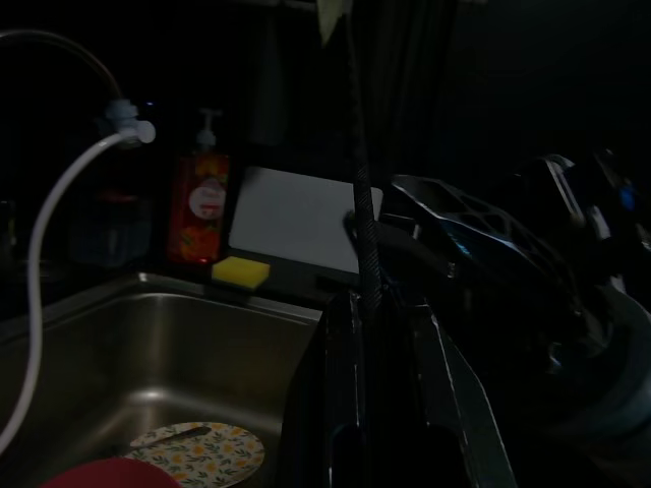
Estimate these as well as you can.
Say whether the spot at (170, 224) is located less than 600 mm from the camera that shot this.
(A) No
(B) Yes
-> A
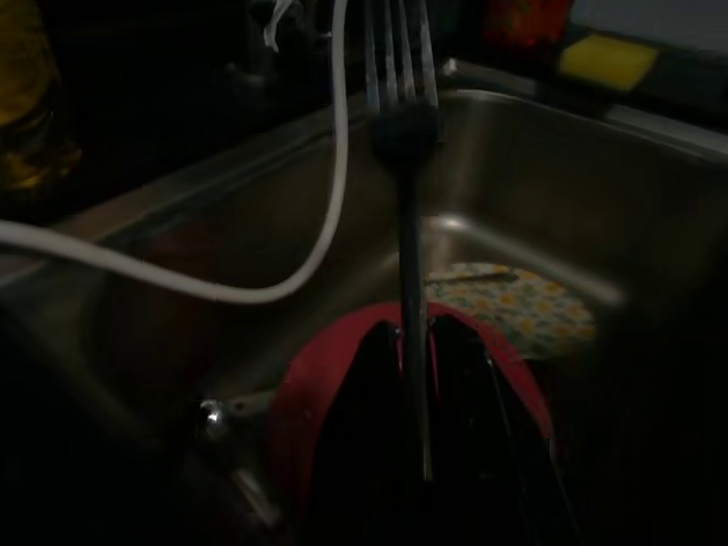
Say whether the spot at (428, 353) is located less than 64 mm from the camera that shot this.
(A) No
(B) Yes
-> A
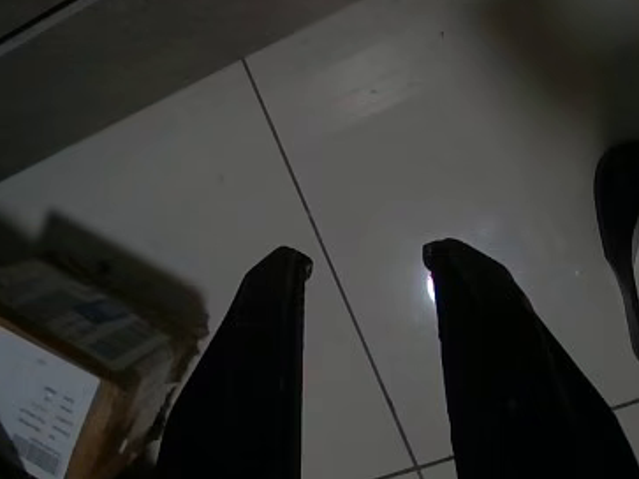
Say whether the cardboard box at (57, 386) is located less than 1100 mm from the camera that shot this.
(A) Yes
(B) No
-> A
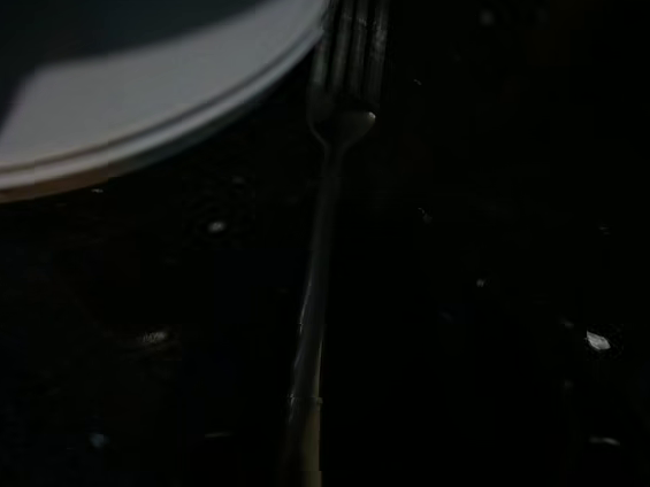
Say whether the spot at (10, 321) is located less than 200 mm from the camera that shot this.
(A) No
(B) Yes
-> B
